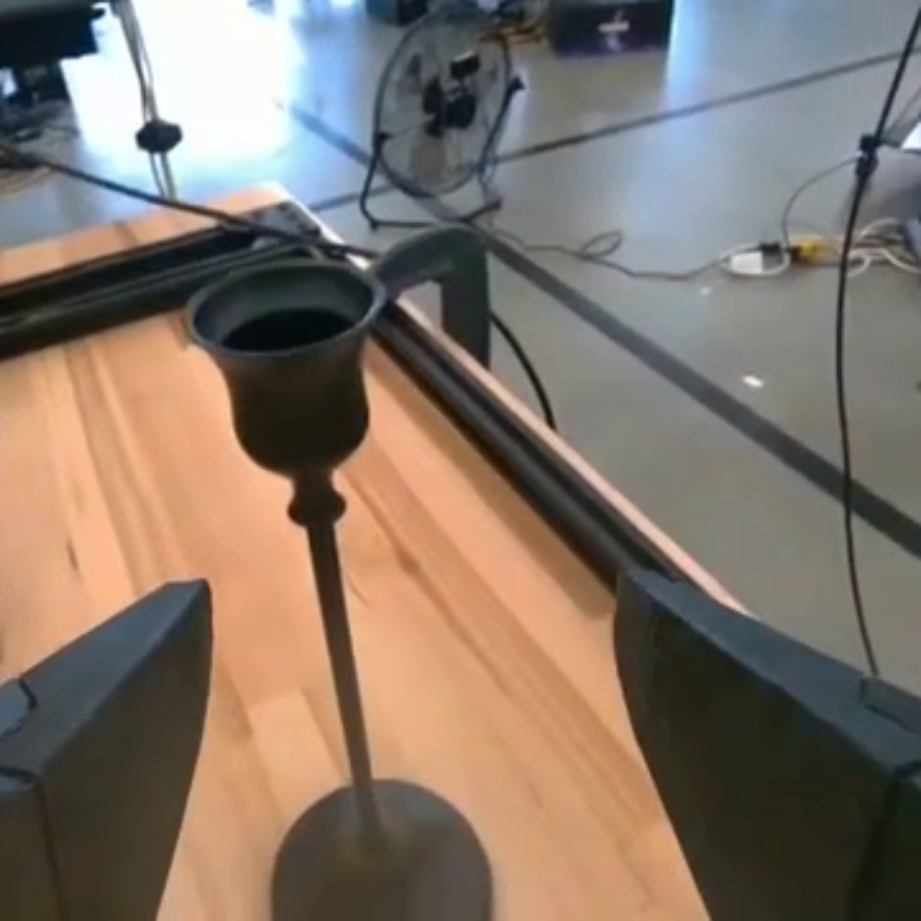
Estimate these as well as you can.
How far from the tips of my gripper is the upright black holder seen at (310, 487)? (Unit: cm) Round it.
5

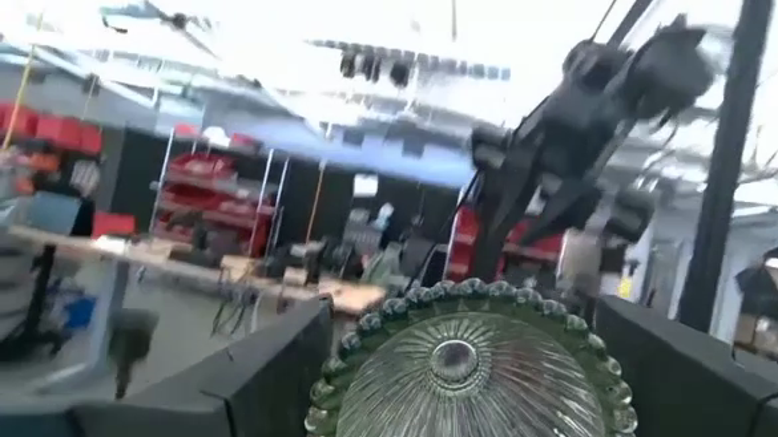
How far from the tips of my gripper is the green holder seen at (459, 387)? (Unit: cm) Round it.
2

